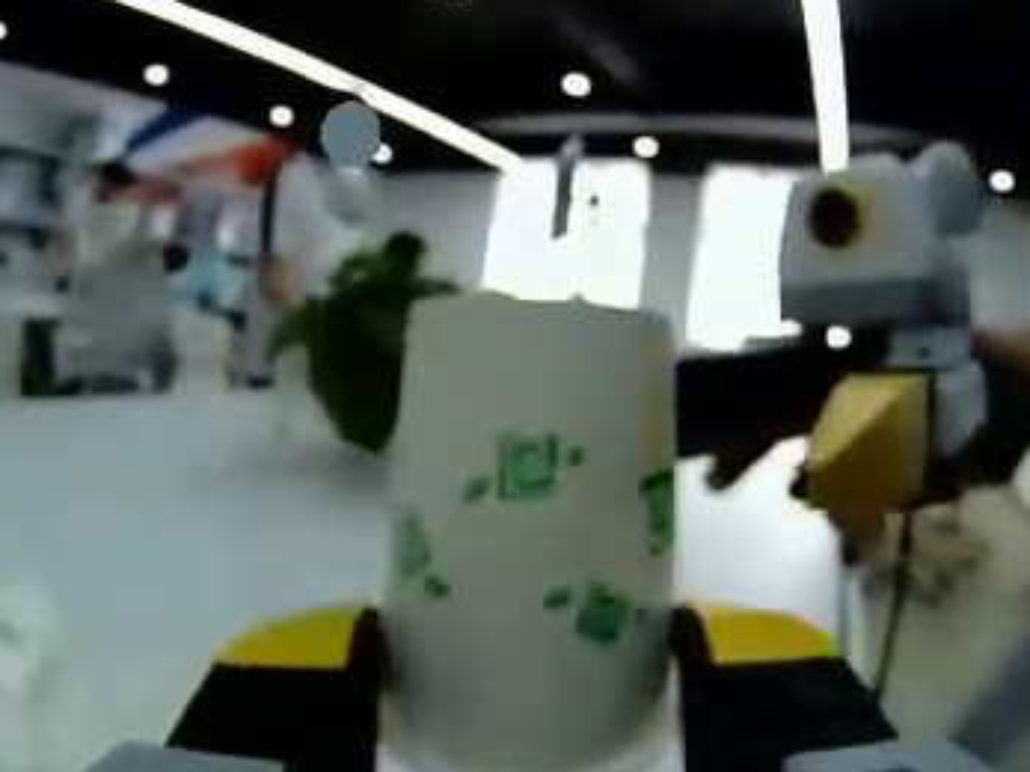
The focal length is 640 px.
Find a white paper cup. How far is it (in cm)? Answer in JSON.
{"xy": [529, 470], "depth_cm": 9.4}
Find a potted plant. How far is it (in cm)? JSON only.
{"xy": [351, 325], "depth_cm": 74.3}
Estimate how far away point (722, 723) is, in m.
0.071
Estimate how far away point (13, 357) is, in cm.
205.9
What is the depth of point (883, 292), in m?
0.194
